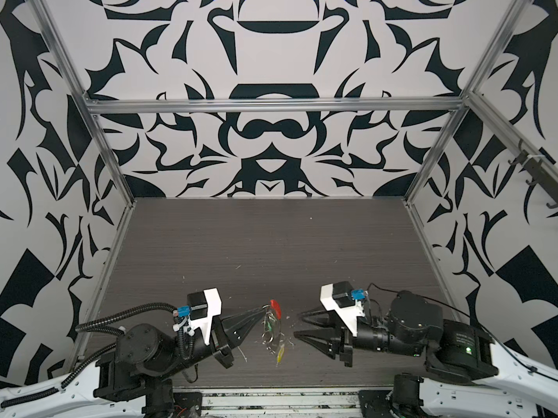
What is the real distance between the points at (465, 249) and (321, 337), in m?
0.74
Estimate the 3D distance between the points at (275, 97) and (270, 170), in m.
0.29
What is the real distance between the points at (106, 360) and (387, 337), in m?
0.46
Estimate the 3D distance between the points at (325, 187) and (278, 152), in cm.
26.9
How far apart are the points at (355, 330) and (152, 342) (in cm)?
31.7
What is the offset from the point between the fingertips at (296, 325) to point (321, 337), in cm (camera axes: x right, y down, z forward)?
3.4, 0.2, -5.4
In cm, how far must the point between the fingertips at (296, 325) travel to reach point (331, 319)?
6.4
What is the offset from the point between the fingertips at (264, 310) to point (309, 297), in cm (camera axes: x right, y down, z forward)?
7.1, -3.4, -5.0
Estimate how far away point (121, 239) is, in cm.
115.4
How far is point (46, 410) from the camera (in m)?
0.46
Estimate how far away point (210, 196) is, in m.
1.27
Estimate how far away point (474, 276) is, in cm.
91.6
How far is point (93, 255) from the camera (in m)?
1.03
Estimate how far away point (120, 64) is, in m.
0.87
